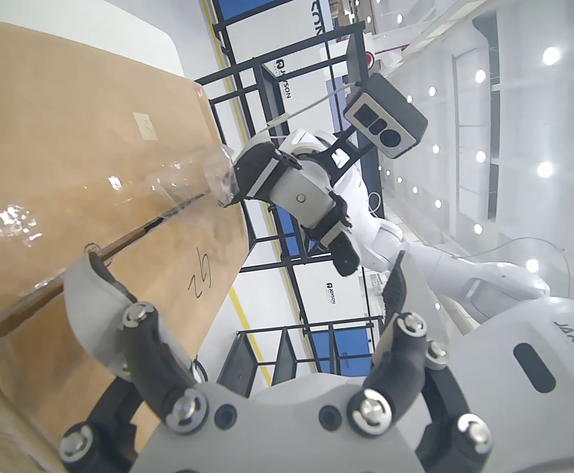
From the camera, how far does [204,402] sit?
0.054m

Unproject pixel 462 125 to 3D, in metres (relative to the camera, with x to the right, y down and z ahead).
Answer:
(3.239, -2.064, 4.499)

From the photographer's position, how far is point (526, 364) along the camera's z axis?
27.6 cm

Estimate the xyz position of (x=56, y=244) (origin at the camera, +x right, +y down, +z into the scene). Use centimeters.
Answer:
(-10.8, 0.4, 10.7)

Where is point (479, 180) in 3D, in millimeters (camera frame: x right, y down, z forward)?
(3589, -1042, 4516)

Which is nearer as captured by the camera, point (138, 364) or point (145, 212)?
point (138, 364)

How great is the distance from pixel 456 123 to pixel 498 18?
5.265 ft

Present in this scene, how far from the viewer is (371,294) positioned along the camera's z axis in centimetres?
369.2

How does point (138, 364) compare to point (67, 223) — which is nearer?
point (138, 364)

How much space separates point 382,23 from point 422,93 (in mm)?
1463

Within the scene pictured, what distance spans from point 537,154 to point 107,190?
17.527ft

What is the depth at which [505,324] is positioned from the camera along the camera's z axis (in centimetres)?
33.9

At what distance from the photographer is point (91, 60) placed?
0.472 feet

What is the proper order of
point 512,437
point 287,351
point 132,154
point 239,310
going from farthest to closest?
point 239,310 → point 287,351 → point 512,437 → point 132,154

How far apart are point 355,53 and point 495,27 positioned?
4.780 meters

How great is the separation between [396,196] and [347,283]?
327.2 centimetres

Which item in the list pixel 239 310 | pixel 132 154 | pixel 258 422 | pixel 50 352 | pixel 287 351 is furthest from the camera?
pixel 239 310

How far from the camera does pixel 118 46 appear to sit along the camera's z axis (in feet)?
1.248

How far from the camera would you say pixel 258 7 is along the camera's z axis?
2.420 m

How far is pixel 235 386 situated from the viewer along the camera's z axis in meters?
1.608

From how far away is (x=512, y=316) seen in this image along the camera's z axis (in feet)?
1.126

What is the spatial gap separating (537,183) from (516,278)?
16.199ft

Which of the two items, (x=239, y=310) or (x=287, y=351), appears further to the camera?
(x=239, y=310)
